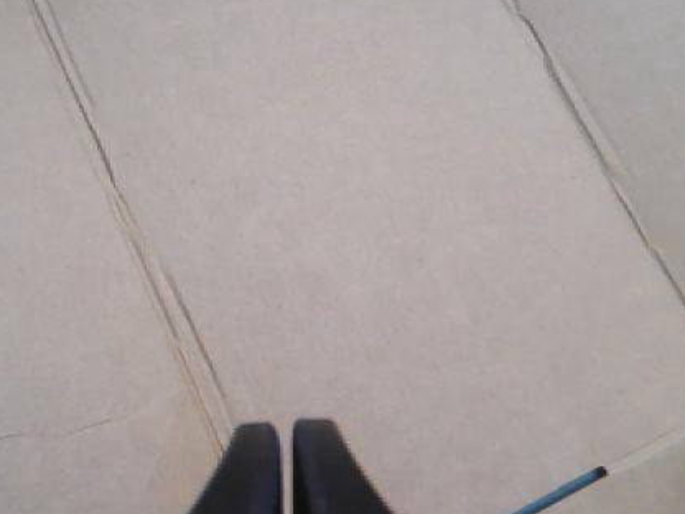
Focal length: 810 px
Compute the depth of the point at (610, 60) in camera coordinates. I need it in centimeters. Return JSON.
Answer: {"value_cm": 35.5}
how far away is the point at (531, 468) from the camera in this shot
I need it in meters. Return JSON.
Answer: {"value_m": 0.293}
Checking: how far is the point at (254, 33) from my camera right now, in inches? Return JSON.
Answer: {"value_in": 12.5}
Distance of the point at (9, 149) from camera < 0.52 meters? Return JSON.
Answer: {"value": true}
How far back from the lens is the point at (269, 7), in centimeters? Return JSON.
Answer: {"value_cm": 32.2}
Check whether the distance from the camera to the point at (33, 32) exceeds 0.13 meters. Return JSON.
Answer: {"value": true}
